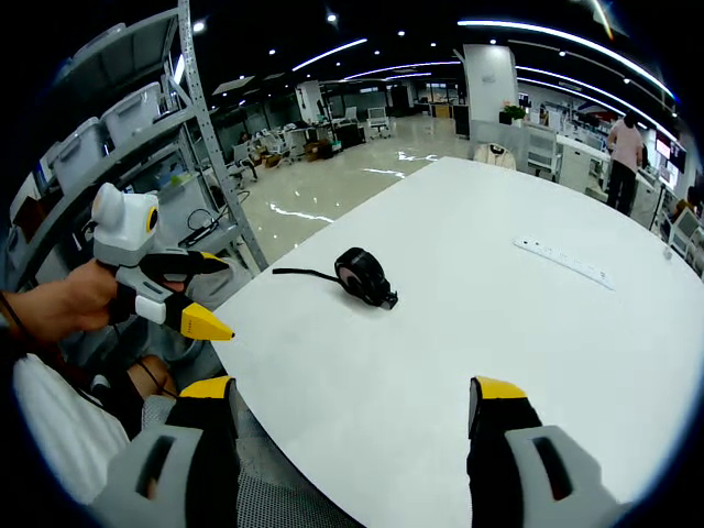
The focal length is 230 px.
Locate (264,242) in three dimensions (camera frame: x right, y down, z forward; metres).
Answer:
(-0.986, -0.300, 2.342)

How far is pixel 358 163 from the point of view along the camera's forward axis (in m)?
3.780

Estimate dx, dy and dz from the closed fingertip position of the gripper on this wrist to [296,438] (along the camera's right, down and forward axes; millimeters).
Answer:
(-83, 158, 115)

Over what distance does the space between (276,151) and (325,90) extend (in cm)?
233.9

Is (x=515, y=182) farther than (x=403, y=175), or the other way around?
(x=403, y=175)

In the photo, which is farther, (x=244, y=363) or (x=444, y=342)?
(x=244, y=363)

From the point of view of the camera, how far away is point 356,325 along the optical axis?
367 mm

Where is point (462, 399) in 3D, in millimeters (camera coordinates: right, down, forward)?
(135, 165, 243)

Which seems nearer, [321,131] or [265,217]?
[265,217]

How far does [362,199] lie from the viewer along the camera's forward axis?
2.684 metres

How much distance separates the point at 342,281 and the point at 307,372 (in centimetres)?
16.7

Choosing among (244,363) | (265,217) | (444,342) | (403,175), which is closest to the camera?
(444,342)

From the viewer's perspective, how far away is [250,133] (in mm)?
4928

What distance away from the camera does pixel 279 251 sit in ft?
7.111

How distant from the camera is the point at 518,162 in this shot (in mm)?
1150

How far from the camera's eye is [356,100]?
5221 mm

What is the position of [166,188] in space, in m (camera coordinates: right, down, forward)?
(-0.839, -0.362, 0.724)

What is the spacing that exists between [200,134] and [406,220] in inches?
31.09

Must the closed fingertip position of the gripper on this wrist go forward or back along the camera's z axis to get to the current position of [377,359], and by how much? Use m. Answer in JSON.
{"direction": "forward", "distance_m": 0.189}

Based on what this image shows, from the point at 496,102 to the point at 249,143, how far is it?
5.966 metres

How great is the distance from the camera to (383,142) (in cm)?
478.3

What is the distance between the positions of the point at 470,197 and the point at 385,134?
5481 millimetres

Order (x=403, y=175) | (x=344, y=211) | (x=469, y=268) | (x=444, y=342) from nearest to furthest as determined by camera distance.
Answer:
(x=444, y=342) < (x=469, y=268) < (x=344, y=211) < (x=403, y=175)

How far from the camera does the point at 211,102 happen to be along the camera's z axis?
401.8cm

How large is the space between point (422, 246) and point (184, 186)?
1.011 metres

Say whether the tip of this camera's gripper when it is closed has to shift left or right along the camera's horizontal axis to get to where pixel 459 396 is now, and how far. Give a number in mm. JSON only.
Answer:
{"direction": "right", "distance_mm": 128}

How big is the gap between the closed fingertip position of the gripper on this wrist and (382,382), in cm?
18.6
